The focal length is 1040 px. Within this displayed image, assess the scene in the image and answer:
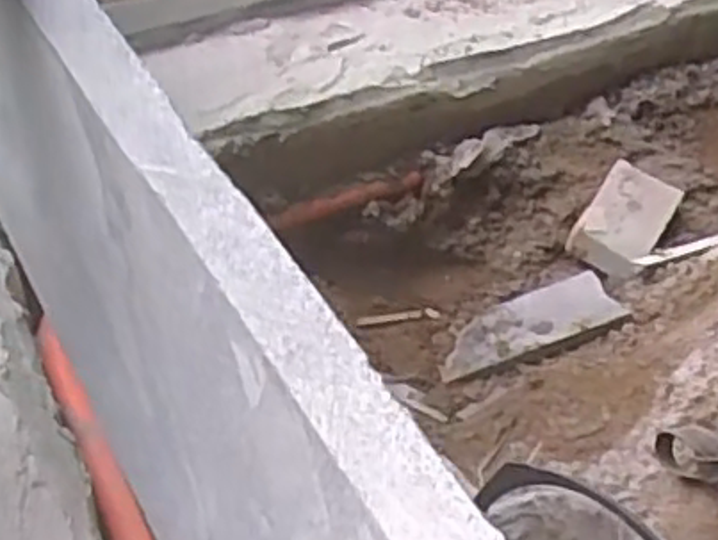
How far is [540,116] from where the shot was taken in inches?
37.69

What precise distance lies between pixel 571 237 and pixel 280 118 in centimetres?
26.7

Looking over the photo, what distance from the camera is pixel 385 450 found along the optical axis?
0.320 metres

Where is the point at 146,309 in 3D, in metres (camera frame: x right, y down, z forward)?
(-0.092, 0.017, 0.461)

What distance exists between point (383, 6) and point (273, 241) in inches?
26.07

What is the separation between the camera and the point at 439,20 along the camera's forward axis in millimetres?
963

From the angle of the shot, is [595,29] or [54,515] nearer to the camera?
[54,515]

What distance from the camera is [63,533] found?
0.556 meters

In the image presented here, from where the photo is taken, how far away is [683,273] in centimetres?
83.5

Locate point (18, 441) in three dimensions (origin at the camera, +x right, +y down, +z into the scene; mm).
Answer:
(-193, 97, 603)

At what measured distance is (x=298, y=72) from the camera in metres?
0.903

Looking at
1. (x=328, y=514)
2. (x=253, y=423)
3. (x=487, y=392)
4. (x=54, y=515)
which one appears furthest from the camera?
(x=487, y=392)

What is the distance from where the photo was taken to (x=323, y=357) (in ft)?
1.138

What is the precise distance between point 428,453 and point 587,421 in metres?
0.463

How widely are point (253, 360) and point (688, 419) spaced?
385mm

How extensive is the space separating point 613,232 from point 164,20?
1.461ft

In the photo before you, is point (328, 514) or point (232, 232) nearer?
point (328, 514)

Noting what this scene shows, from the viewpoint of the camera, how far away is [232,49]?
36.41 inches

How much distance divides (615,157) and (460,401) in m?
0.295

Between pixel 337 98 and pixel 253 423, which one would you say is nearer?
pixel 253 423

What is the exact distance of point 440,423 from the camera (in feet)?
2.619

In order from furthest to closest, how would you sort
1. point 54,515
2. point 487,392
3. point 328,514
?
point 487,392
point 54,515
point 328,514

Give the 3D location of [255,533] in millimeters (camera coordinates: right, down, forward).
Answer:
(-39, 100, 395)
